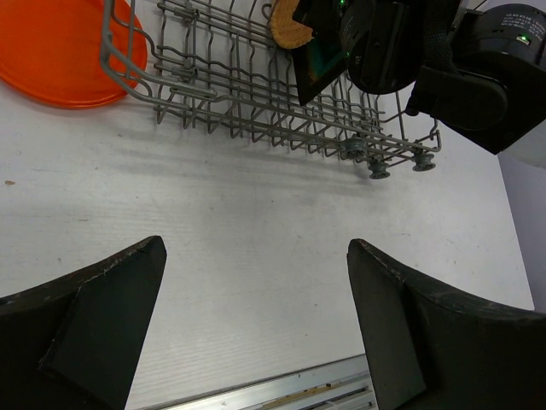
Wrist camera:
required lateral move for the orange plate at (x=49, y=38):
left
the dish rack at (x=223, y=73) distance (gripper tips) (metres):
0.33
